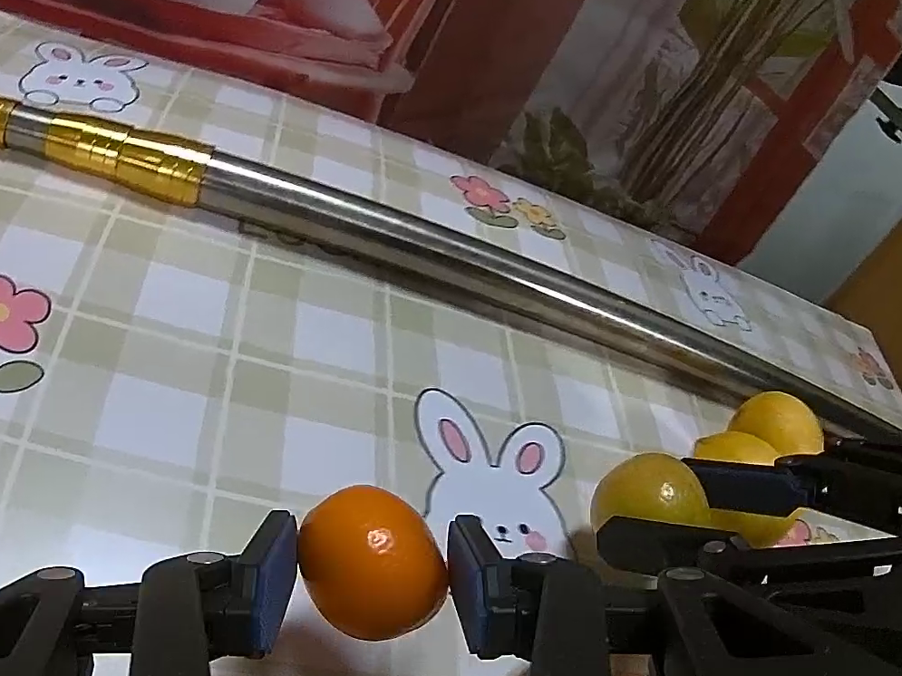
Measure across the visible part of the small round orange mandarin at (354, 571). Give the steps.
Physical size ≈ 3.1 cm
Edges: (309, 594), (431, 533)
Size in the image = √((431 - 309)² + (594 - 533)²) = 136 px
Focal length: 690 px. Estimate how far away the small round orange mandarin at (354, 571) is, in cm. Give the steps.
Distance = focal length · physical size / size in the image = 690 · 3.1 / 136 = 15.7 cm
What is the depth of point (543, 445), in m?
0.299
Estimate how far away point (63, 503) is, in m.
0.200
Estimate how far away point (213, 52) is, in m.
0.555
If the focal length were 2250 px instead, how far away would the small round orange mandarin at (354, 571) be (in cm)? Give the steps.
Distance = focal length · physical size / size in the image = 2250 · 3.1 / 136 = 51.3 cm
